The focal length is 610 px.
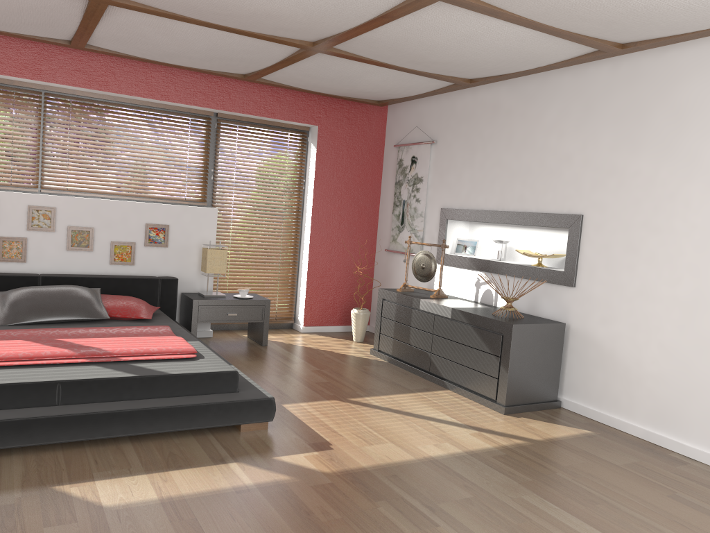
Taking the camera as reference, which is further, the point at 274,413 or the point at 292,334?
the point at 292,334

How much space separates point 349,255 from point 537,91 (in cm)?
261

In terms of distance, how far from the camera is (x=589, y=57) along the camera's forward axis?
3928 millimetres

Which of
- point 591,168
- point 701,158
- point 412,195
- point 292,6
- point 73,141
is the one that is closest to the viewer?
point 292,6

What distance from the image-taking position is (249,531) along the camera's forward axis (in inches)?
92.6

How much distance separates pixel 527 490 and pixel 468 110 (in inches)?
136

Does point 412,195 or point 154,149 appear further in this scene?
point 412,195

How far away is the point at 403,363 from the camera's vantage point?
5.12 meters

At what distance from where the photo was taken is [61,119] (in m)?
5.24

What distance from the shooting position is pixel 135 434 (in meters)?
3.08

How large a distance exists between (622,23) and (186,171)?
398cm

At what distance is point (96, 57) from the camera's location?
5.11 metres

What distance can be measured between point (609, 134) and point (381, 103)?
8.38ft

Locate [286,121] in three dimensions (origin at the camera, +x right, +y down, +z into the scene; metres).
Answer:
(-0.67, -1.42, 6.01)

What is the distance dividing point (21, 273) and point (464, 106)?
392cm

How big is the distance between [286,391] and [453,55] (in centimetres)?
250

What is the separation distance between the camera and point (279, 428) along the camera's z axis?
3.49 meters

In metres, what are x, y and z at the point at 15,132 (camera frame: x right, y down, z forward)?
(-2.78, -1.09, 5.04)

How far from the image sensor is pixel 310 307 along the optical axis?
635 cm

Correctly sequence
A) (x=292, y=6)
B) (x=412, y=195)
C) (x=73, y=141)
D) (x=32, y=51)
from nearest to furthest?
(x=292, y=6)
(x=32, y=51)
(x=73, y=141)
(x=412, y=195)

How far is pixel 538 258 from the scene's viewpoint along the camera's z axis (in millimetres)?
4780

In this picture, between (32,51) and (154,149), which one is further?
(154,149)

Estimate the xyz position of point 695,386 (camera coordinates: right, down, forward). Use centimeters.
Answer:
(197, 69, 357)
